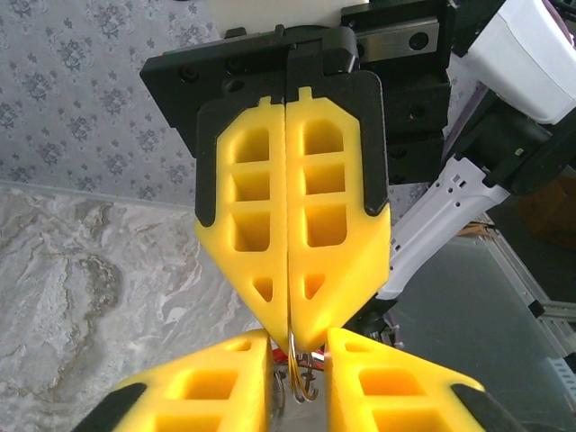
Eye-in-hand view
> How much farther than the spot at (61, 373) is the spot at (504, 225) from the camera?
2163 millimetres
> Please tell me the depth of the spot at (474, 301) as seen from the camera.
722 millimetres
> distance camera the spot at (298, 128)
95 millimetres
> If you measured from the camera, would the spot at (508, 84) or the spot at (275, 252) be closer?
The spot at (275, 252)
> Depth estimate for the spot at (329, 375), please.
76 millimetres
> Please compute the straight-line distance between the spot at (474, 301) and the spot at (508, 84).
571 millimetres
